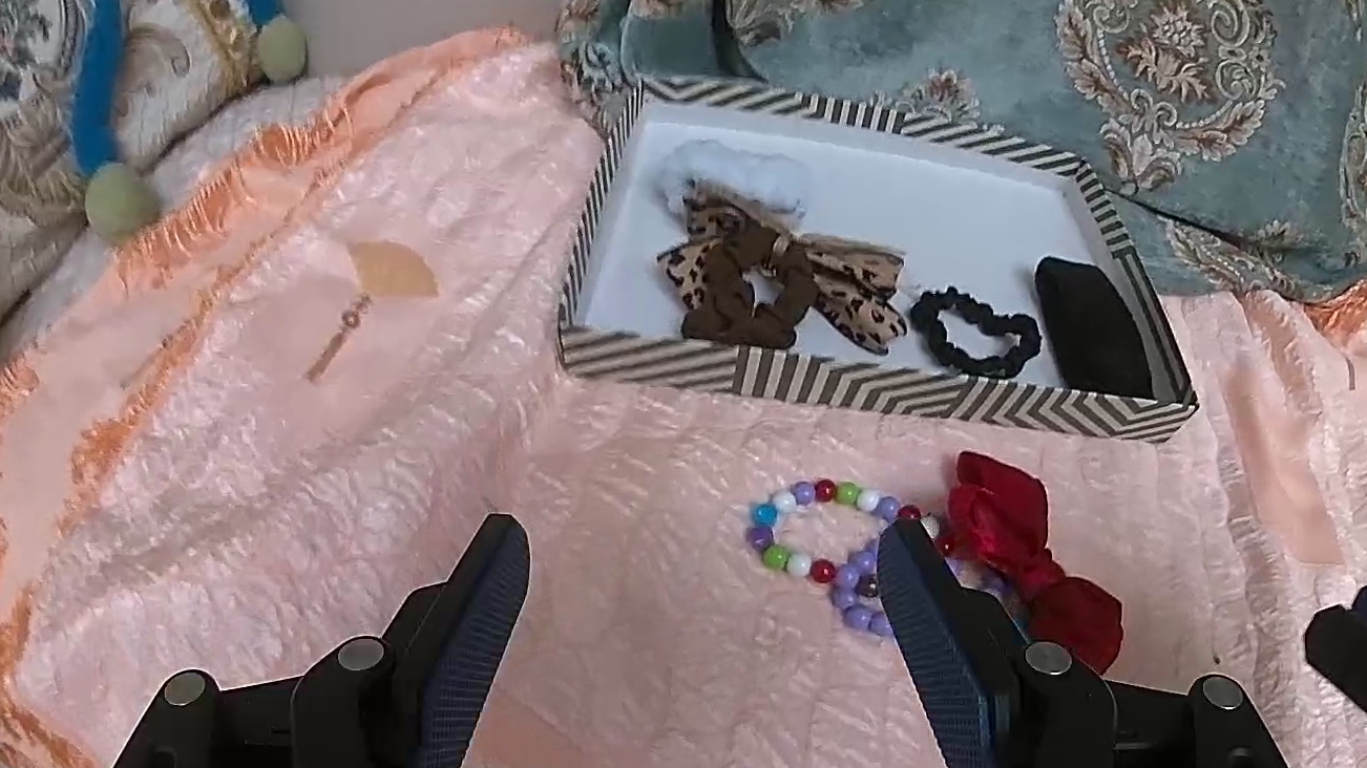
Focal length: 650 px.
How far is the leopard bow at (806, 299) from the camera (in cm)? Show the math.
Physical span ≈ 12.5 cm
Edge pixels: (667, 251), (904, 333)
Span in pixels = sqrt((904 - 667)^2 + (333 - 251)^2) = 251 px
Distance = focal length * physical span / span in pixels = 650 * 12.5 / 251 = 32.4 cm
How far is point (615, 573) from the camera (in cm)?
22.7
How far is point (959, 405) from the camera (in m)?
0.285
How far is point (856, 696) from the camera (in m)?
0.204
